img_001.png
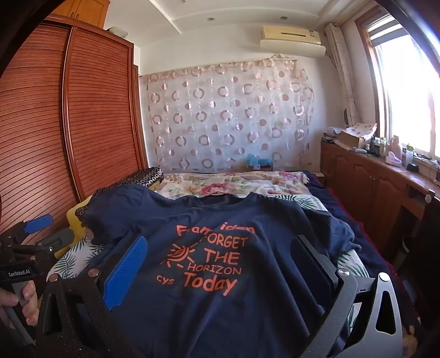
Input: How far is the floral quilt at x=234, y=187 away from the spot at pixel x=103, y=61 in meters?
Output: approx. 1.4 m
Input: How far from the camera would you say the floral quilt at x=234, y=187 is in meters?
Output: approx. 1.2 m
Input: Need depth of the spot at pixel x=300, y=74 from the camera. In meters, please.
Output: approx. 1.6 m
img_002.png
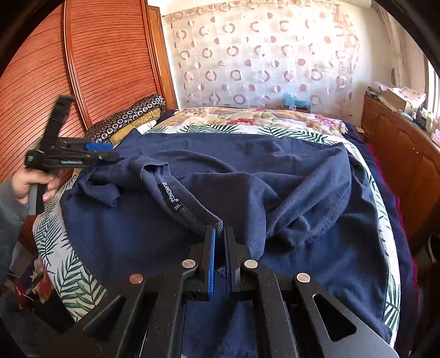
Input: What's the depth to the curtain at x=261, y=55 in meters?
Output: approx. 1.4 m
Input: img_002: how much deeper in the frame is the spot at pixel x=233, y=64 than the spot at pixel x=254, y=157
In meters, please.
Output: approx. 1.3 m
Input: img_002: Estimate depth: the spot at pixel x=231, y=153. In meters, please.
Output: approx. 0.3 m
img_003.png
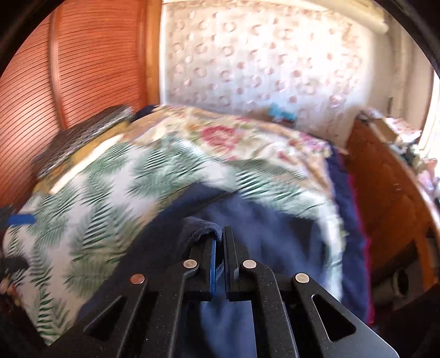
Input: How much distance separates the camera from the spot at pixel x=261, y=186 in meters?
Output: approx. 0.4 m
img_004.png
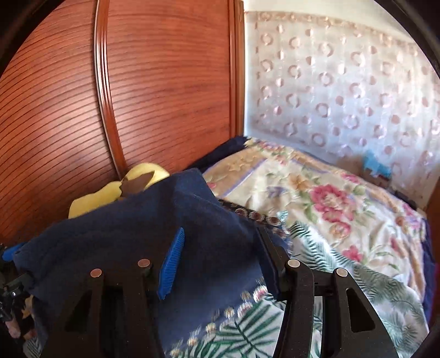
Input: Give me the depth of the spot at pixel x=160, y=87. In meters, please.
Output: approx. 0.6 m
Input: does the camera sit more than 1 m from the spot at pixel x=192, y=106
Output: no
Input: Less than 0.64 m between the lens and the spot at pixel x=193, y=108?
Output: no
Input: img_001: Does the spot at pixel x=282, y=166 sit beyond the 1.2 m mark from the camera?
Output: yes
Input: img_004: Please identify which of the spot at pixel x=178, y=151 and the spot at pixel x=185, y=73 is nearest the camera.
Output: the spot at pixel x=185, y=73
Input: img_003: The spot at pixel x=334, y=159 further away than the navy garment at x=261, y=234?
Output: yes
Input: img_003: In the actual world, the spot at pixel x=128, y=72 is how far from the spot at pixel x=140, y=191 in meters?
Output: approx. 1.0 m
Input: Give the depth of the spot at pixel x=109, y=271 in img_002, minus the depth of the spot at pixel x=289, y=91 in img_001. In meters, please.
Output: -1.6 m
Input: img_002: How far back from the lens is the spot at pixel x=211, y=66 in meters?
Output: approx. 1.7 m
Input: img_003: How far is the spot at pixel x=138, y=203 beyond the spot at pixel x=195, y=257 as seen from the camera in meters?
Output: approx. 0.2 m
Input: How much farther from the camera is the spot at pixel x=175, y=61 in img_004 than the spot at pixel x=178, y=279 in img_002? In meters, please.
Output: 0.6 m
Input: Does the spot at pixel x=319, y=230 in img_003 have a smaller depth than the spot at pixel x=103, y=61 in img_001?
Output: yes
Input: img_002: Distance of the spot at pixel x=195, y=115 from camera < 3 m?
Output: yes
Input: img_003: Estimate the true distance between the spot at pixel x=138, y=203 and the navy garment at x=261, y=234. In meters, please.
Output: approx. 0.2 m
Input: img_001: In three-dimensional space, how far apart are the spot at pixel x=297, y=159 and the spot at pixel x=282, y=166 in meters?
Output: approx. 0.2 m
